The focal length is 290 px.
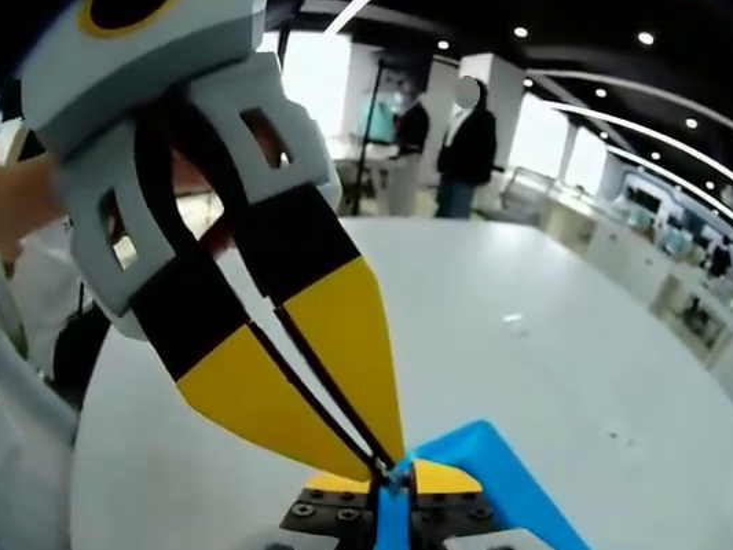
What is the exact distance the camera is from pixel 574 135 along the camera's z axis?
3.305 meters

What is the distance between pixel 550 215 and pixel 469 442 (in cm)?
256.6

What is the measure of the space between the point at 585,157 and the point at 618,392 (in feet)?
15.726

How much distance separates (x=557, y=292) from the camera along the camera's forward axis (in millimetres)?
527

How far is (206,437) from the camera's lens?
21.1 cm

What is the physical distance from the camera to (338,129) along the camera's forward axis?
305.1cm

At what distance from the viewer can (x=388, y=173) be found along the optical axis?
81.28 inches

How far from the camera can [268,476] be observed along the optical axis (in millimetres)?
191

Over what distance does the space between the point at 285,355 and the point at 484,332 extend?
274 mm

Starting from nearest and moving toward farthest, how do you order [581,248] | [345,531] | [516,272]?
[345,531], [516,272], [581,248]

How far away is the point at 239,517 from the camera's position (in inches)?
5.98

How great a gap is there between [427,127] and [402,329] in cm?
205.6

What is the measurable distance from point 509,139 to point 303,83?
100.23 inches

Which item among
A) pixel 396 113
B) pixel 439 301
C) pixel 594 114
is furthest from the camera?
pixel 594 114

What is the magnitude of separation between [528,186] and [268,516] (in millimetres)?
2569

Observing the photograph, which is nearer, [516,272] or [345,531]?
[345,531]

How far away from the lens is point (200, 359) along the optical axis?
0.194 ft

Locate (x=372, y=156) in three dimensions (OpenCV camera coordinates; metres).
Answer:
(0.024, -0.837, 1.908)

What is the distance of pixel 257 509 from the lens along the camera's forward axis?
162 millimetres

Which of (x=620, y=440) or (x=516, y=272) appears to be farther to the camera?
(x=516, y=272)

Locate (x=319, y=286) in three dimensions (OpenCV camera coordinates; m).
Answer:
(-0.011, 0.003, 0.068)

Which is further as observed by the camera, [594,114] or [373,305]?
[594,114]

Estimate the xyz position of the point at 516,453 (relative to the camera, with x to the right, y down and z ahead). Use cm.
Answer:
(14.8, 17.5, 21.9)
